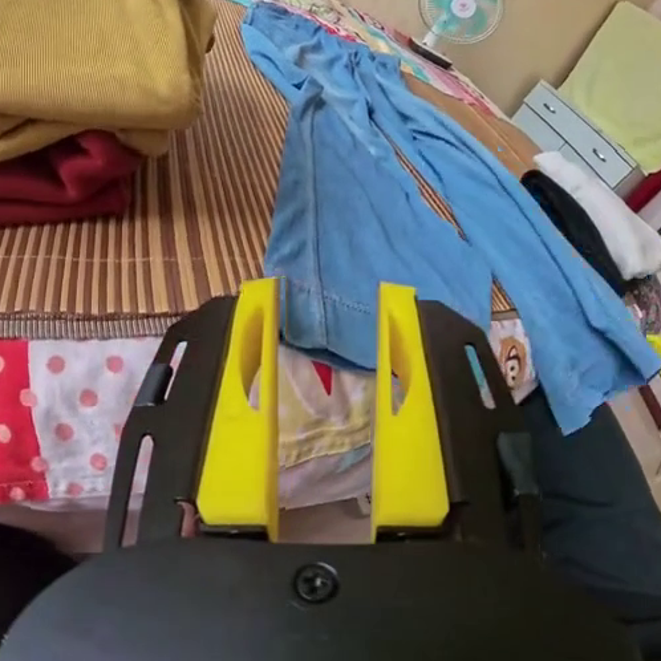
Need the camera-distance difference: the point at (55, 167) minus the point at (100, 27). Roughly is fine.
37mm
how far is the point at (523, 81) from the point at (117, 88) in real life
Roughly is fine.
2833mm
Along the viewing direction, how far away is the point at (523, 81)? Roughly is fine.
2019mm
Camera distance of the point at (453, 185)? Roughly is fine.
560mm
